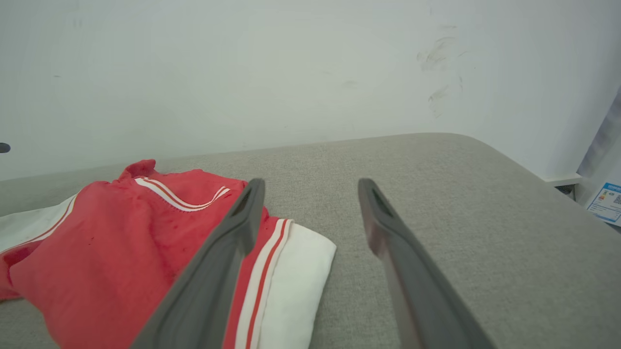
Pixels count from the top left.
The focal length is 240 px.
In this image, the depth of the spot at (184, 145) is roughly 585 mm.
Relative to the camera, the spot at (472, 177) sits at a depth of 302 mm.
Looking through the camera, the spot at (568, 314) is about 155 mm away.
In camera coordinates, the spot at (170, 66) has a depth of 494 mm.
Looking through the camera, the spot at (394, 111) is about 571 mm away.
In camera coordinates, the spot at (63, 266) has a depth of 168 mm.
